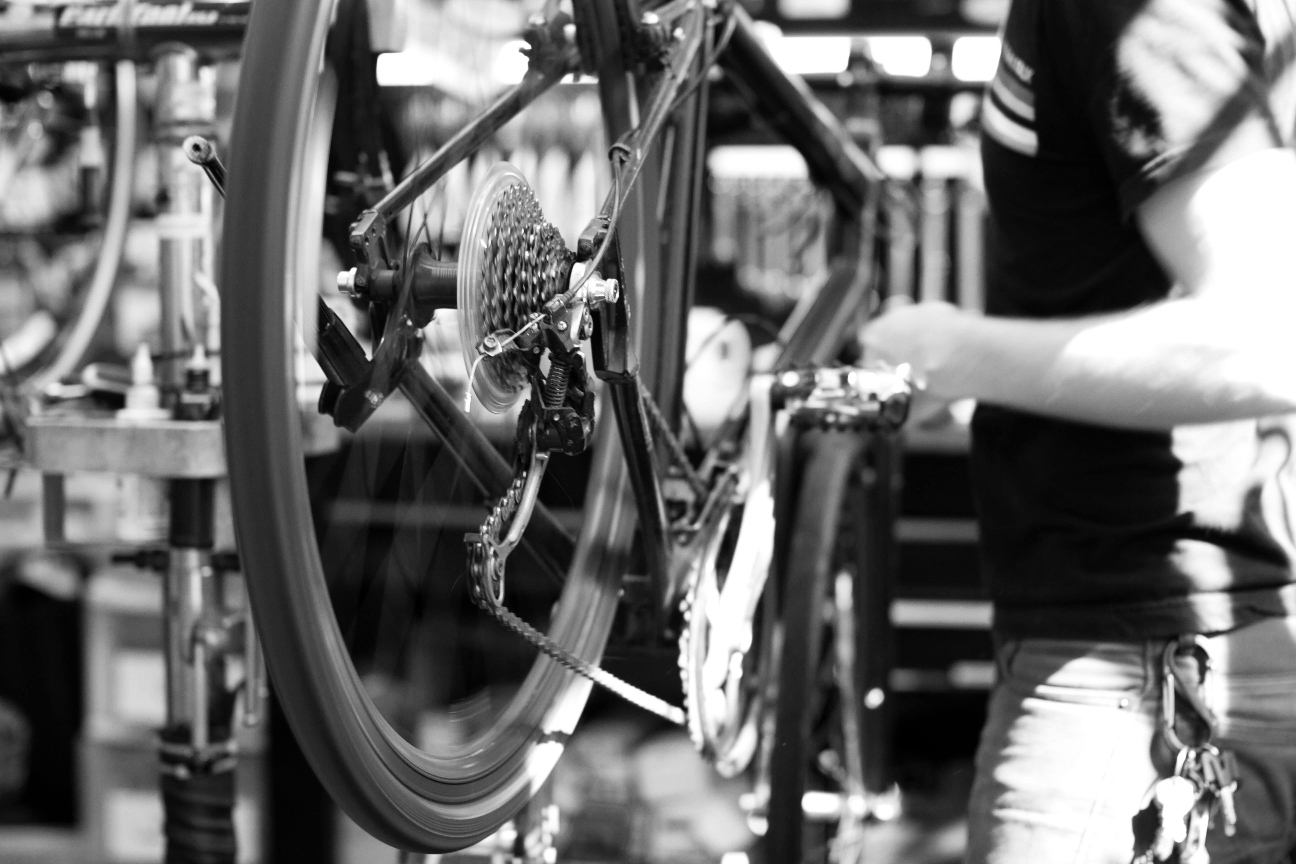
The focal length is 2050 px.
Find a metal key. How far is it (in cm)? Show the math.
Position in the image: (1221, 783)
Opposite edges: (1212, 746), (1233, 834)
Size in pixels = √((1233 − 1212)² + (834 − 746)²) = 90 px
Actual size ≈ 5.7 cm
Depth = focal length × actual size ÷ size in pixels = 2050 × 5.7 ÷ 90 = 129.8 cm
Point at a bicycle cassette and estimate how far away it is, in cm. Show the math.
Position in the image: (504, 281)
Opposite edges: (494, 411), (515, 167)
Size in pixels = √((515 − 494)² + (411 − 167)²) = 245 px
Actual size ≈ 13.1 cm
Depth = focal length × actual size ÷ size in pixels = 2050 × 13.1 ÷ 245 = 109.6 cm
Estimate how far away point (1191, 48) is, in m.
1.175
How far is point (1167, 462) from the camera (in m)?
1.306
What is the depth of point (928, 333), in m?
1.323
